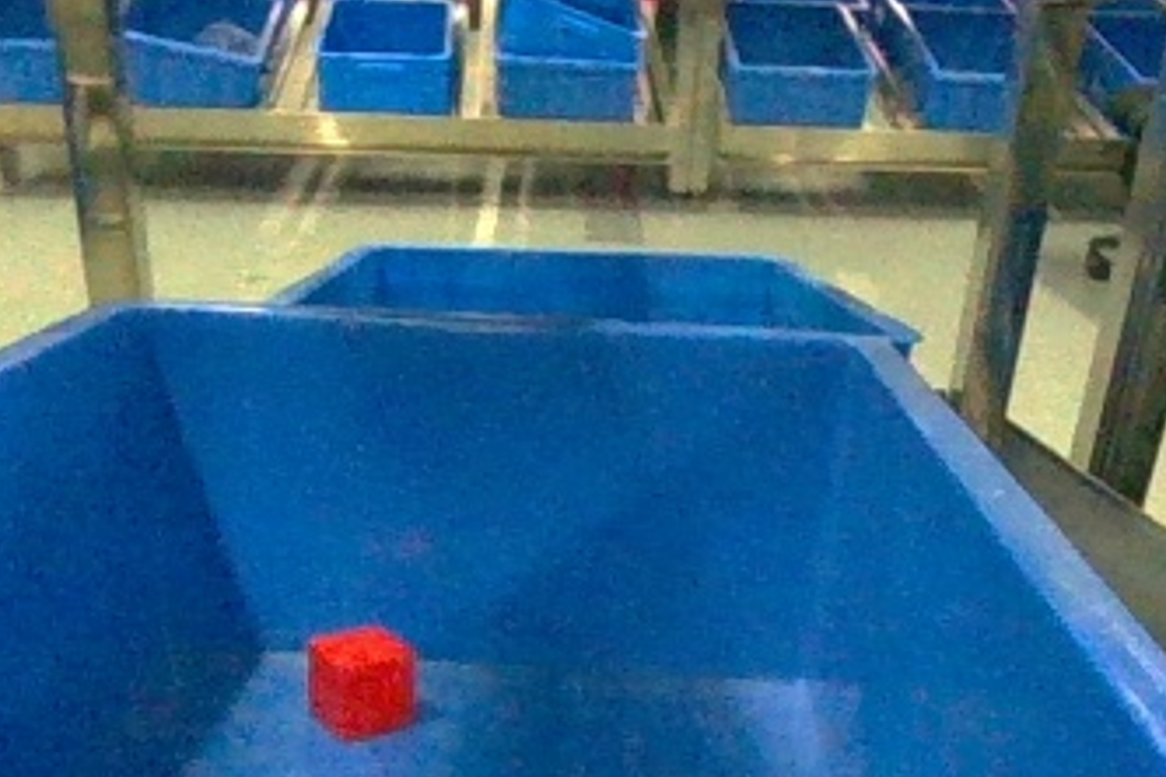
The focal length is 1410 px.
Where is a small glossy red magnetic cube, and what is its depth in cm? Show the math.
Location: (362, 666)
Edge pixels: (362, 628), (362, 736)
Size in pixels = 736 - 628 = 108 px
Real size ≈ 4.8 cm
Depth = focal length * real size / size in pixels = 1410 * 4.8 / 108 = 62.7 cm
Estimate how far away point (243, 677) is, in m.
0.654
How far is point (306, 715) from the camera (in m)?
0.622
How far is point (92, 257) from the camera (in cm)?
99.0
